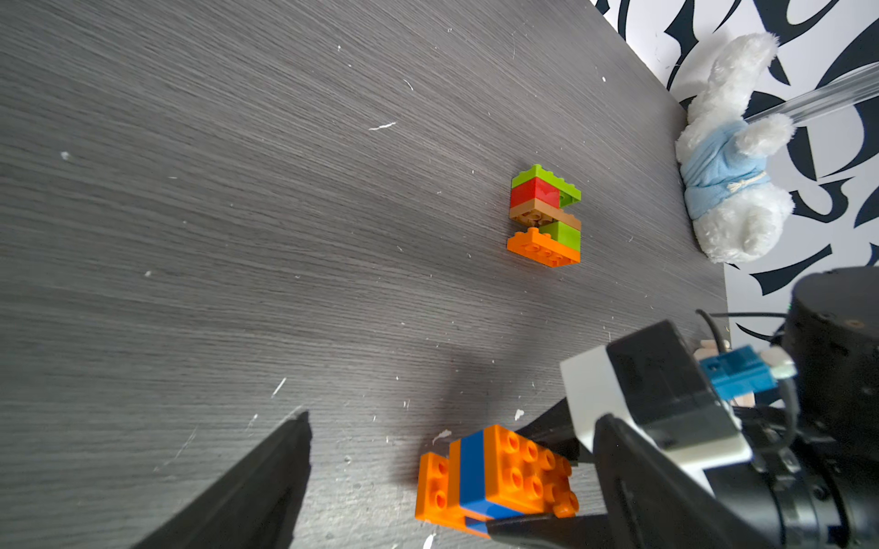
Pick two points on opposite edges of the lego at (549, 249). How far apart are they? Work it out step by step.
Real size ≈ 6.6 cm
Opposite edges: (513, 235), (579, 261)
Size in the image = √((579 − 513)² + (261 − 235)²) = 71 px
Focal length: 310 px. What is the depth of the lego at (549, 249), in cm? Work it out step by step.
Distance from the camera = focal length × real size / size in the image = 310 × 6.6 / 71 = 28.8 cm
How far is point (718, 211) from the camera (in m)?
0.47
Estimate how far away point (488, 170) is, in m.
0.28
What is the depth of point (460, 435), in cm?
22.5
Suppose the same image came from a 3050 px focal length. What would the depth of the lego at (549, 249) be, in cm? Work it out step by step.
Distance from the camera = focal length × real size / size in the image = 3050 × 6.6 / 71 = 283.5 cm
